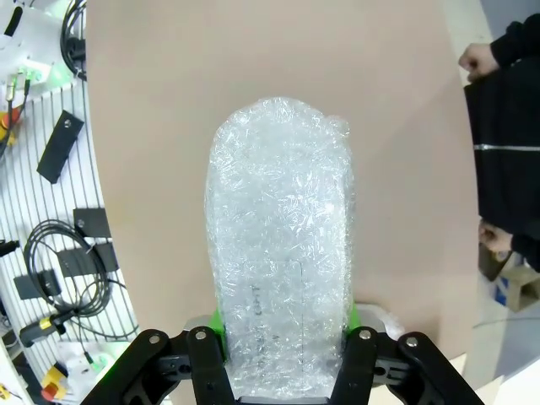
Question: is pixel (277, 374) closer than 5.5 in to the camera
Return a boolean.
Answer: True

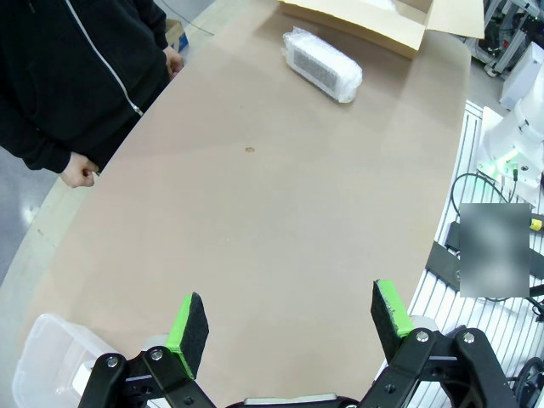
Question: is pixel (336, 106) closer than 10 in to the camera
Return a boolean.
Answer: False

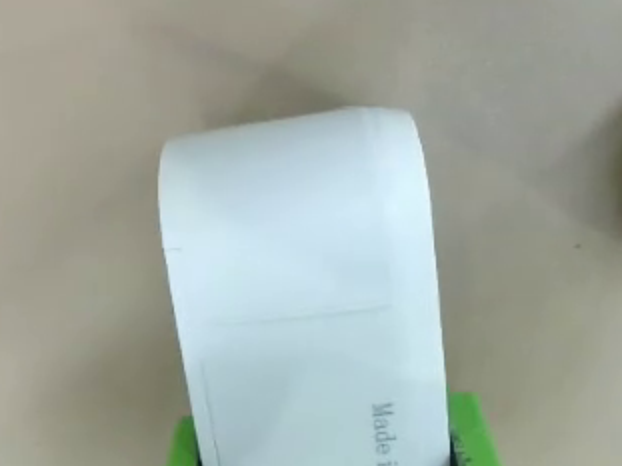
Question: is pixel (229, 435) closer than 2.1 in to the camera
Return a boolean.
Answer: False

